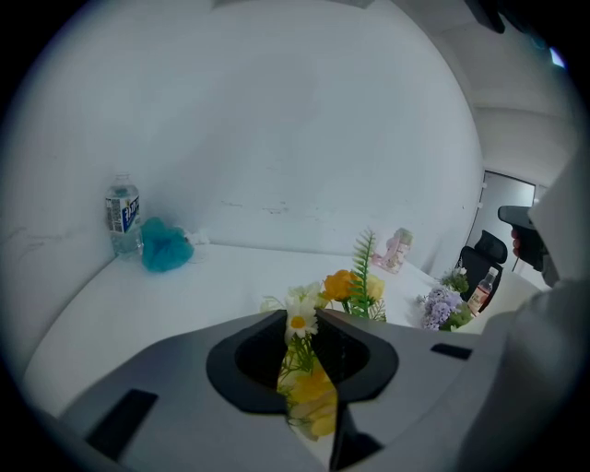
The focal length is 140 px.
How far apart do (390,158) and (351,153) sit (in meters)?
0.203

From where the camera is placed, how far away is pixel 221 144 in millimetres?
295

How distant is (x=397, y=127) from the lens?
1.344ft

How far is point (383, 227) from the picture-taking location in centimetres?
58.2

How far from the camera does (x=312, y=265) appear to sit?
41.9 cm

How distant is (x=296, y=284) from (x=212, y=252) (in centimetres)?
23.7

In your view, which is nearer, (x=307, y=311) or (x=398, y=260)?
(x=307, y=311)

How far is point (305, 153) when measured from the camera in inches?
14.53

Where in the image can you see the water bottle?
(123, 213)

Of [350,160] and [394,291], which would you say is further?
[350,160]

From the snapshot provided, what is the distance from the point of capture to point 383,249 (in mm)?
643

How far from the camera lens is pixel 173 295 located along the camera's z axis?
18.2 centimetres

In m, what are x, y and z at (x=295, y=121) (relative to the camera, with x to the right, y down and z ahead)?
(-0.006, -0.328, 0.323)

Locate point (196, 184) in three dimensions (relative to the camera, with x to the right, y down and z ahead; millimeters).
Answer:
(-270, -143, 313)

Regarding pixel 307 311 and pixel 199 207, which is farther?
pixel 199 207

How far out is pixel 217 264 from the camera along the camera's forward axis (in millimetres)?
301

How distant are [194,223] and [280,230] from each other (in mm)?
259

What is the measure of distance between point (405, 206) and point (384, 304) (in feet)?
1.744
